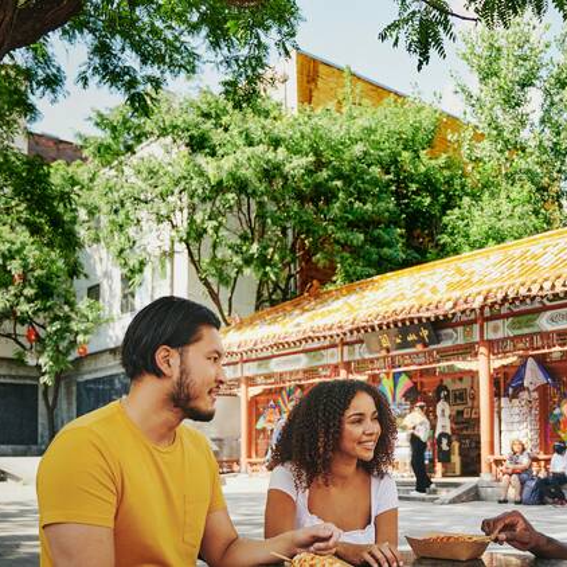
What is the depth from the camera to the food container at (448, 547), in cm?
282.0
